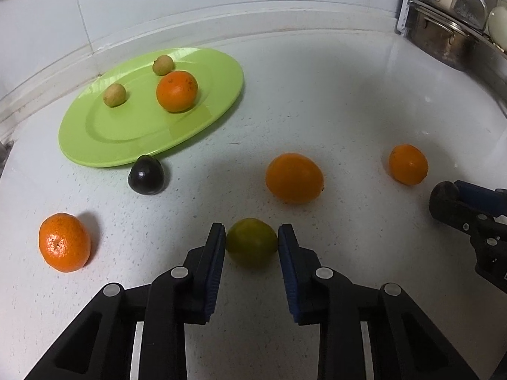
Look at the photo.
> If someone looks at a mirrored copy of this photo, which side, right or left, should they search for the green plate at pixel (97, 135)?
right
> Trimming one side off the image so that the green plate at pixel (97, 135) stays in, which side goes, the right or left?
right
